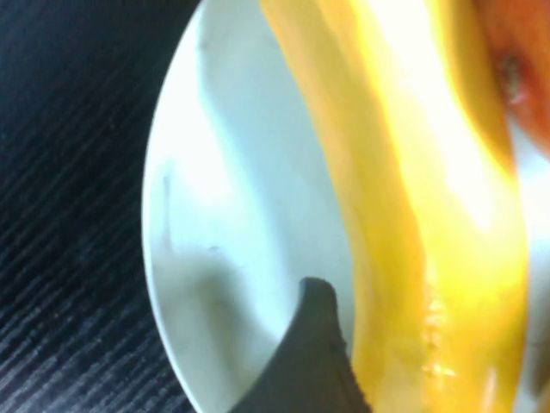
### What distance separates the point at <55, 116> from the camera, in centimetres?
13.3 centimetres

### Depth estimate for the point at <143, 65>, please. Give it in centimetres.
12.9 centimetres

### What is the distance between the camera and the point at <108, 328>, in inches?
5.7 inches

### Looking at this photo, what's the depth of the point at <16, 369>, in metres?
0.148 metres

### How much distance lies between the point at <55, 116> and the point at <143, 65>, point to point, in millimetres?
26 millimetres

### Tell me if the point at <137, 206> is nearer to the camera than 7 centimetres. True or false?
false

